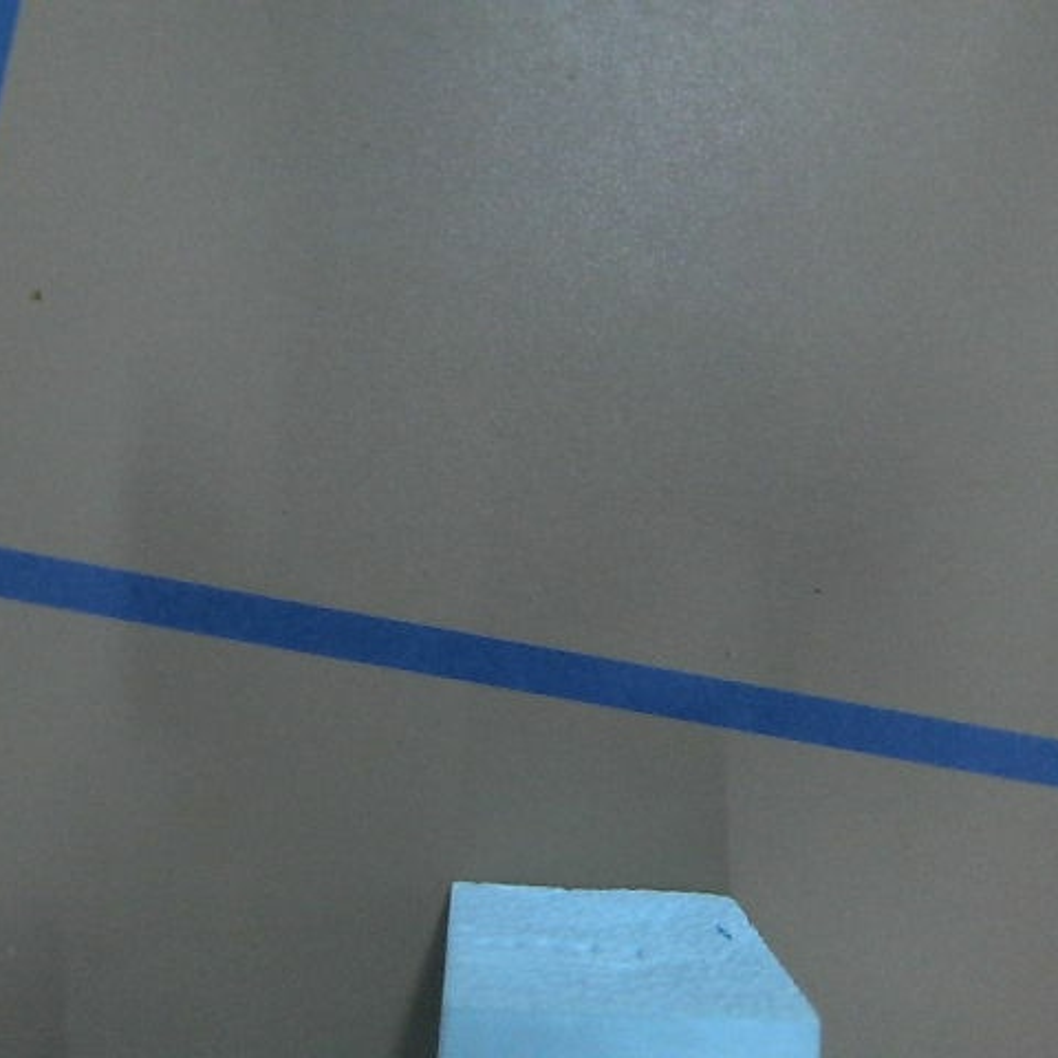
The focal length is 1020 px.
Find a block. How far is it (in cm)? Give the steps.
Position in the image: (558, 970)
Edges: (446, 969), (783, 969)
Size in the image = 783 - 446 = 337 px
True size: about 5.6 cm
Distance from the camera = focal length * true size / size in the image = 1020 * 5.6 / 337 = 16.9 cm
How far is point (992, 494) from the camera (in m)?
0.22
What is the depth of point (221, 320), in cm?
21.2
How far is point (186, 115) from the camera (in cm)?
21.2
